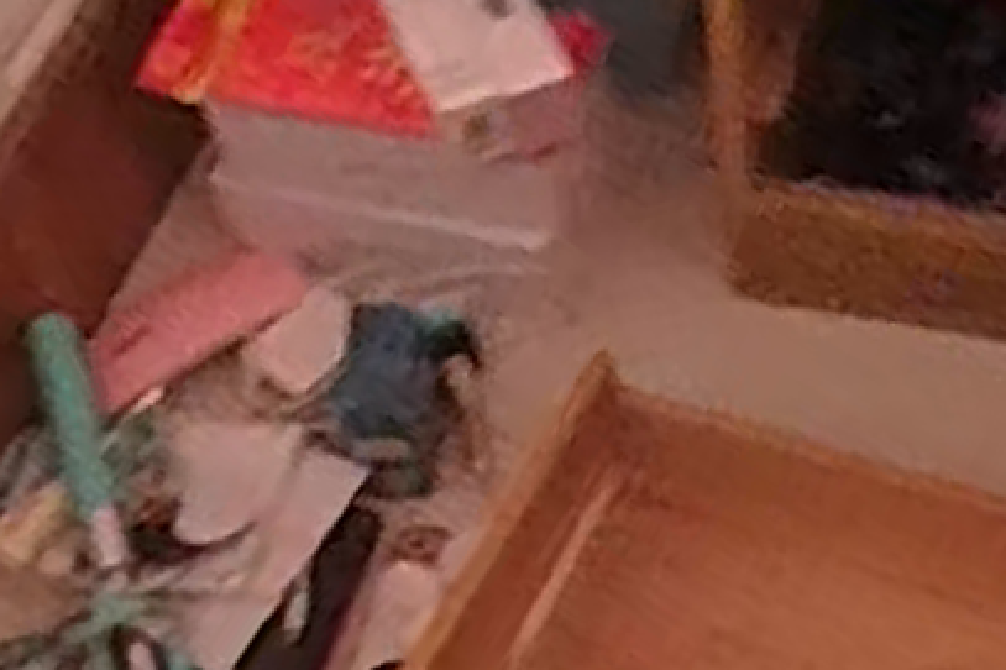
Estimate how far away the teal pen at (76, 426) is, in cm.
90.7
